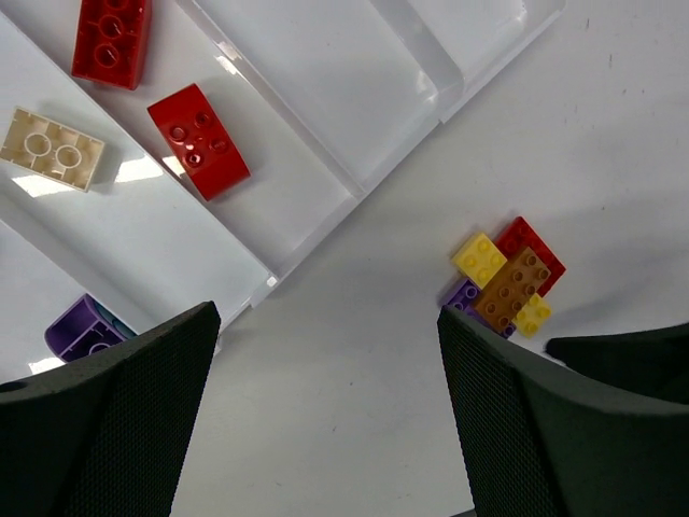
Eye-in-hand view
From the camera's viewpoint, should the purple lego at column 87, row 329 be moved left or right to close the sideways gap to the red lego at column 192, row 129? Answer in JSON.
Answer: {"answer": "right"}
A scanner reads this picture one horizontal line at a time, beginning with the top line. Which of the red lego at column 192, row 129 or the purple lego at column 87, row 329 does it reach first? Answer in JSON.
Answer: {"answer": "the red lego"}
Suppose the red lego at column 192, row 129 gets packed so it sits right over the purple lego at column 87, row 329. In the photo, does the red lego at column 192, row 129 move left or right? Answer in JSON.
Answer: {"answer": "left"}
